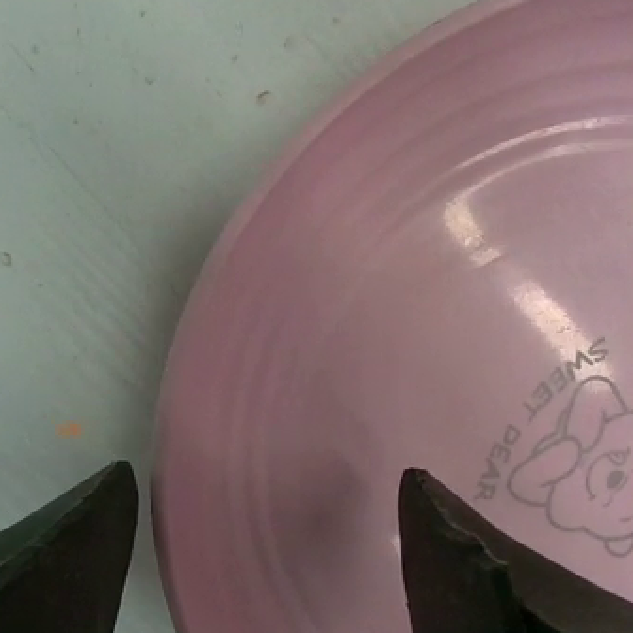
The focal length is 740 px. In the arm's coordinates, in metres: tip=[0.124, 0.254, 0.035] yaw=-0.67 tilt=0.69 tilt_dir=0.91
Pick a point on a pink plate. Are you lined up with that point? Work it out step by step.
Pink plate: at (541, 375)
Spot straight below the gripper: (269, 462)
Offset right in the image: about 0.061 m
Offset up in the image: about 0.021 m
Image right, in the arm's axes = (cos(yaw), sin(yaw)) = (cos(-0.67), sin(-0.67)) = (0.784, -0.621)
Image up, in the arm's axes = (-sin(yaw), cos(yaw)) = (0.621, 0.784)
Move = offset right * image right + offset up * image up = 0.061 * (0.784, -0.621) + 0.021 * (0.621, 0.784) = (0.061, -0.021) m
New position = tip + move = (0.124, 0.254) + (0.061, -0.021) = (0.185, 0.233) m
Length of the move = sqrt(0.061^2 + (-0.021)^2) = 0.065 m
Lined up (within 0.02 m)? 0.065 >= 0.02, so no
